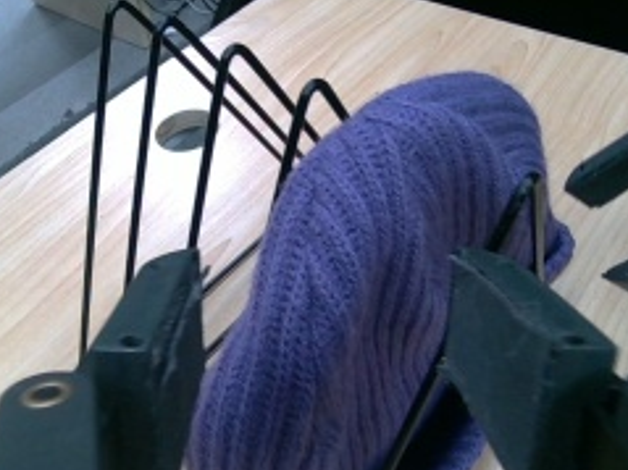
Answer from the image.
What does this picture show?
A purple knitted item, which looks like a beanie, is draped on a black wire rack on a wooden table, with dark gripper fingers on either side of it.
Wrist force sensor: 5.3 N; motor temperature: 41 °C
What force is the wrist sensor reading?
5.3 N
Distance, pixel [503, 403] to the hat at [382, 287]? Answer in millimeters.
59 mm.
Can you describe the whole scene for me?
A purple ribbed knit item, probably a hat, sits over part of a black wire rack on a light wood-grain tabletop. Dark gripper fingers reach in from the lower left and the right. Behind the rack there is a round hole in the tabletop, and a grey area lies beyond the table's edge.
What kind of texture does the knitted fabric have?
Ribbed, with raised lines
